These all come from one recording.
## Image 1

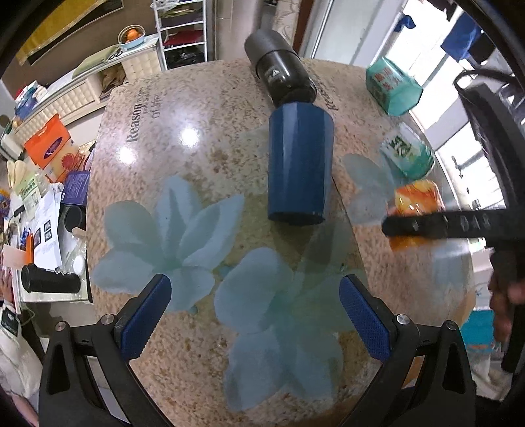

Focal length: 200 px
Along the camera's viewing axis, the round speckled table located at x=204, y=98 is twenty-six centimetres out.
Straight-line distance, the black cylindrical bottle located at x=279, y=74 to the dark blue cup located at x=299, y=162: fifteen centimetres.
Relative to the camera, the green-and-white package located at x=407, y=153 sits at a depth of twenty-two centimetres.
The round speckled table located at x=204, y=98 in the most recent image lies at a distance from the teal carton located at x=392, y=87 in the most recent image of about thirty-four centimetres.
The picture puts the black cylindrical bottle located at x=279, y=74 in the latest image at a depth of twenty-two centimetres.
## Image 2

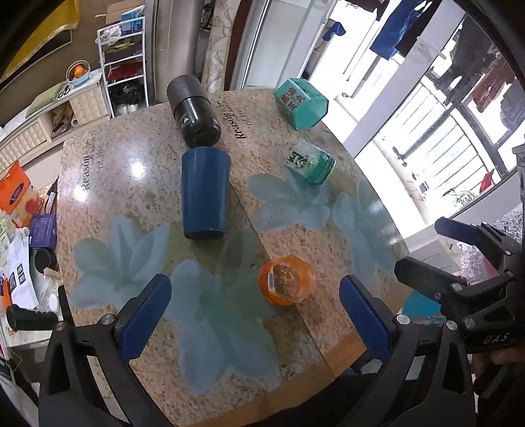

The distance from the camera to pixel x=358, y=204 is thirty-nine centimetres.
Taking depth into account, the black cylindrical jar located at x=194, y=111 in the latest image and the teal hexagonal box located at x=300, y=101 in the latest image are twenty-two centimetres apart.
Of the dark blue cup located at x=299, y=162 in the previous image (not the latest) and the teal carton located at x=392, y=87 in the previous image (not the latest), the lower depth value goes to the dark blue cup.
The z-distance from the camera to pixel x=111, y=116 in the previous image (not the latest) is twenty-four centimetres.
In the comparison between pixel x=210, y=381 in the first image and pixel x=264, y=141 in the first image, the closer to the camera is pixel x=210, y=381 in the first image.
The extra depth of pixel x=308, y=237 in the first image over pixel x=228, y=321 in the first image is three centimetres.
